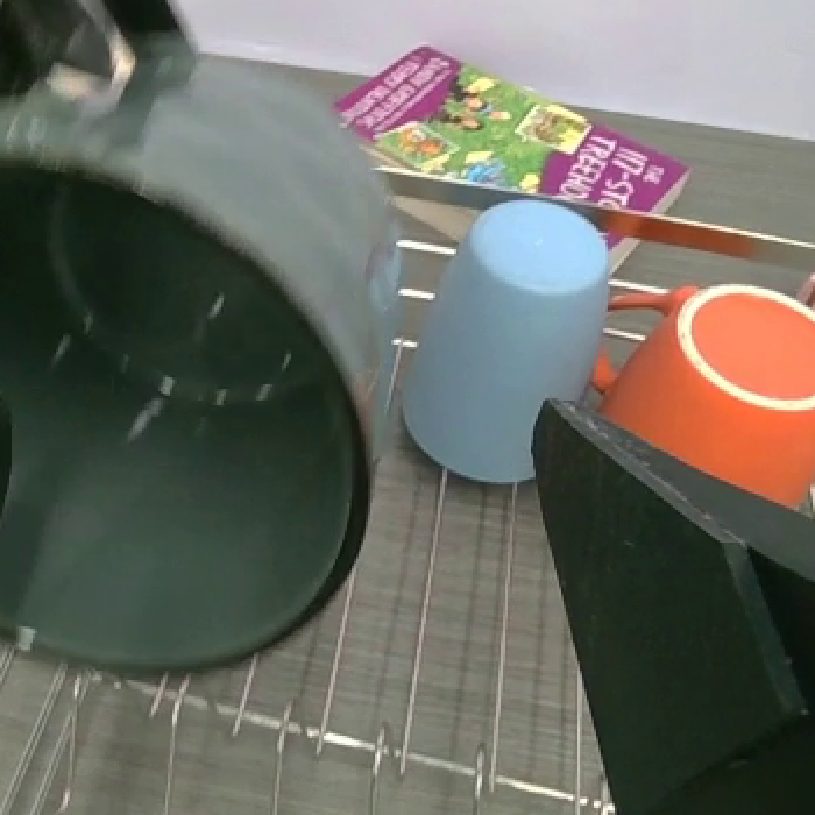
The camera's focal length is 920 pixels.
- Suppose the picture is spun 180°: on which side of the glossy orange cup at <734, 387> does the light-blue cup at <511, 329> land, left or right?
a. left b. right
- b
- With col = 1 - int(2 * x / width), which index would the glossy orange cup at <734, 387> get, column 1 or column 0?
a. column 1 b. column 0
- b
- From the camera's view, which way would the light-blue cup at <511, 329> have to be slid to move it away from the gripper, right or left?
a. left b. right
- b
